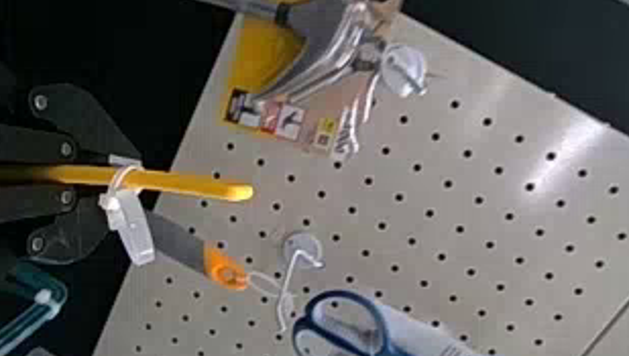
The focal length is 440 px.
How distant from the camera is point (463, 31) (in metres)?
0.343

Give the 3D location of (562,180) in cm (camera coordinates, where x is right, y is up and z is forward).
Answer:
(19.9, -0.2, 34.9)

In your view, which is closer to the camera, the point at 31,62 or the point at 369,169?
the point at 369,169

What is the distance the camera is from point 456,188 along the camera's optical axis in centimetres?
36.0

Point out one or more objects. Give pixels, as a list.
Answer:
- small white tag (131, 226)

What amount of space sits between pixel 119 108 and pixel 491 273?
0.360m

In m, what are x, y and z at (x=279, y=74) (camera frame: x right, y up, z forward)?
(-0.022, 0.065, 0.275)

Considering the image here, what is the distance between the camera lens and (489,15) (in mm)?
338

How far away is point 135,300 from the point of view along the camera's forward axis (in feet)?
1.401

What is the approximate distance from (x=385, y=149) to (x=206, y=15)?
0.186m

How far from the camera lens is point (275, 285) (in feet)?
1.322

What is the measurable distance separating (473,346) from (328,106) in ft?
0.876

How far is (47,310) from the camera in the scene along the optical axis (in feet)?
1.006

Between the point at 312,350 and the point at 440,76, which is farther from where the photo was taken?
the point at 312,350

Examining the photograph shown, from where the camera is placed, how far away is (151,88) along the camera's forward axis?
0.390 m

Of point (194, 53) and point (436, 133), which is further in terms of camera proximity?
point (194, 53)

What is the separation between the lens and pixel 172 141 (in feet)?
1.301

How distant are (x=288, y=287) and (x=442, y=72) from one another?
0.752 feet
